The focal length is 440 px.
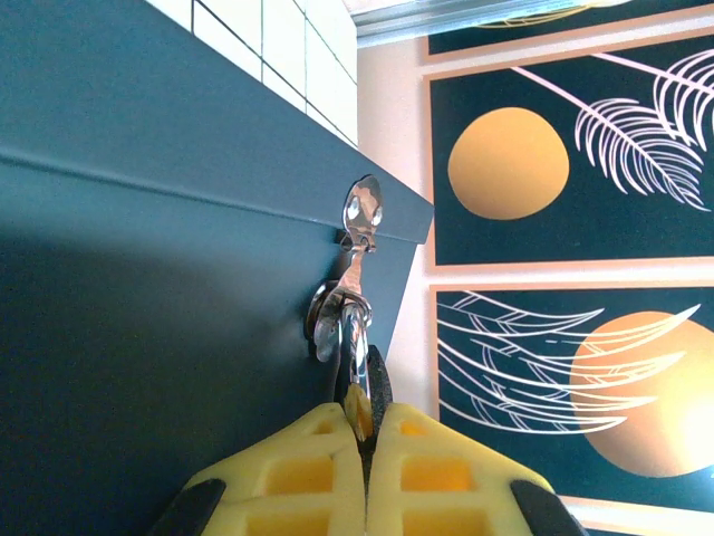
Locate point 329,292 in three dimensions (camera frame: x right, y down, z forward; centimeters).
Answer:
(-0.6, 0.5, 10.3)

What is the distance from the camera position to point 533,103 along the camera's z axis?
26.73 inches

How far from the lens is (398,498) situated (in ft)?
0.195

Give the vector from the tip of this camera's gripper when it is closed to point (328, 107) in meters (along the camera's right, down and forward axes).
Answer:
(-0.036, -0.248, 0.486)

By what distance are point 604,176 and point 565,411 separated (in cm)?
35.2

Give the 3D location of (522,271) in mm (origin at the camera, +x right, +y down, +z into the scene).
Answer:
(259, 2, 679)

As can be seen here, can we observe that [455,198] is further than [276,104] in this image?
Yes

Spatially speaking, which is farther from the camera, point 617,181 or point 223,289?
point 617,181

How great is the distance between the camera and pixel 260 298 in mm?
81

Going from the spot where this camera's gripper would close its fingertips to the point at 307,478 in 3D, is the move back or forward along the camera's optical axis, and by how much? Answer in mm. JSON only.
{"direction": "back", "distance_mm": 21}

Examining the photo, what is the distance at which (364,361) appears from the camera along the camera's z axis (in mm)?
98

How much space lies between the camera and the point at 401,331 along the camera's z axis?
727mm

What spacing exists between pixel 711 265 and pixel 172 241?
0.746 metres

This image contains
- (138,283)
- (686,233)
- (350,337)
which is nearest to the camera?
(138,283)

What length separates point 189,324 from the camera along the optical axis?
0.066m

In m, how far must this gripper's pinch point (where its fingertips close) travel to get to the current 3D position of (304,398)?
0.016

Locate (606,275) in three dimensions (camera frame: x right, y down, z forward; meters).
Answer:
(0.368, 0.007, 0.642)

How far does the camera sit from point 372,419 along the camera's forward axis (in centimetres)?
8.4

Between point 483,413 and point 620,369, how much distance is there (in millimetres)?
208

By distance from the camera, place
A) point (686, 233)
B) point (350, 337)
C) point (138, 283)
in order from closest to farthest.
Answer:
point (138, 283)
point (350, 337)
point (686, 233)

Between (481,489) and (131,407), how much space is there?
50 mm

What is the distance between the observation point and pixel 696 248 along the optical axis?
607 mm

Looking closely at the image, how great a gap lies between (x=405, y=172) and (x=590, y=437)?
1.623 ft

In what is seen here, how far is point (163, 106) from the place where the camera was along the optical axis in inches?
2.10

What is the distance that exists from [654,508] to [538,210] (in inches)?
17.86

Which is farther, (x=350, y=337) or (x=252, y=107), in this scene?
(x=350, y=337)

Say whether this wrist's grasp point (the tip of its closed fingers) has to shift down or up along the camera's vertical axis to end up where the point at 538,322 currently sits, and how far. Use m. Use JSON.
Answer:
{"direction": "down", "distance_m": 0.044}
